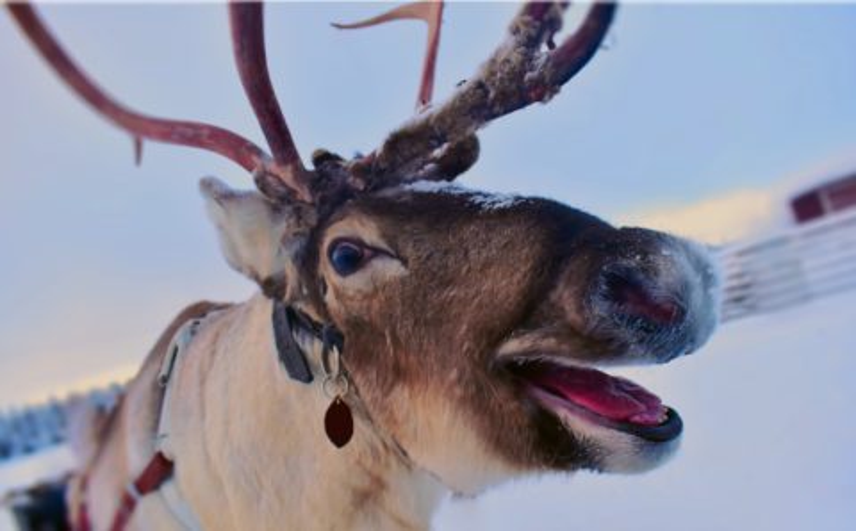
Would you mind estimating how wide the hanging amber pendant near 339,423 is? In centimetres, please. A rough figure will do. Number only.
2
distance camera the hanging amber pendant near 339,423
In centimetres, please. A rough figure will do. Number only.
101
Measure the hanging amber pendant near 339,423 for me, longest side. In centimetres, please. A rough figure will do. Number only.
4
